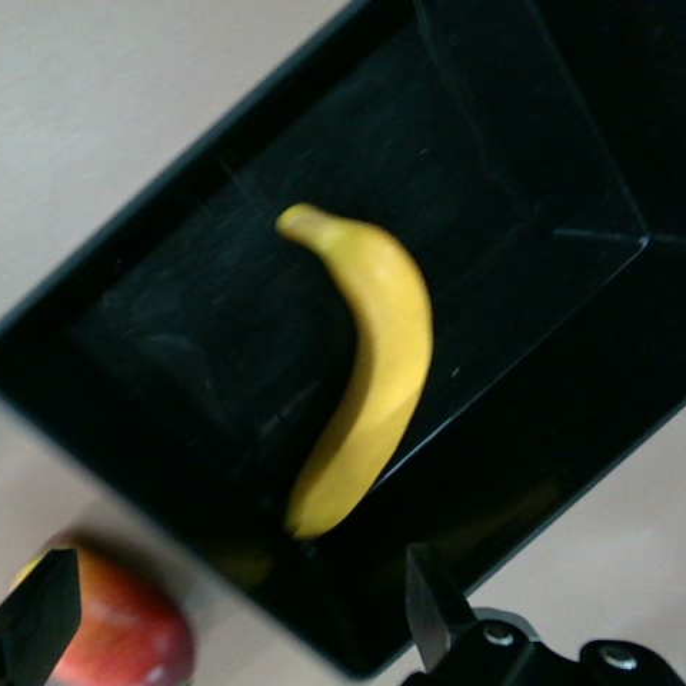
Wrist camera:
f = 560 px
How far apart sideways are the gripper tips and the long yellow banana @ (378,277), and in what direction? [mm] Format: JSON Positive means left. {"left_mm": -60}
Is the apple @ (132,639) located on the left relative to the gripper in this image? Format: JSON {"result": true}
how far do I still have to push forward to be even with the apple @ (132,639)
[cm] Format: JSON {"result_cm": 12.0}
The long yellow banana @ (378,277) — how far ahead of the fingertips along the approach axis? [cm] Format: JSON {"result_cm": 12.9}
